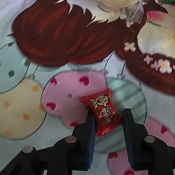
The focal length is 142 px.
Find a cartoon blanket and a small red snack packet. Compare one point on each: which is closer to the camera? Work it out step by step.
Cartoon blanket: pixel (63, 34), depth ≈ 14.6 cm
Small red snack packet: pixel (103, 112), depth ≈ 11.3 cm
Depths: 11.3 < 14.6
Closer: small red snack packet
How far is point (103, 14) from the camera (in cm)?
16.6
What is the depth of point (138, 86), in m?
0.133
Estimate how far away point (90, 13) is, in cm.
16.3
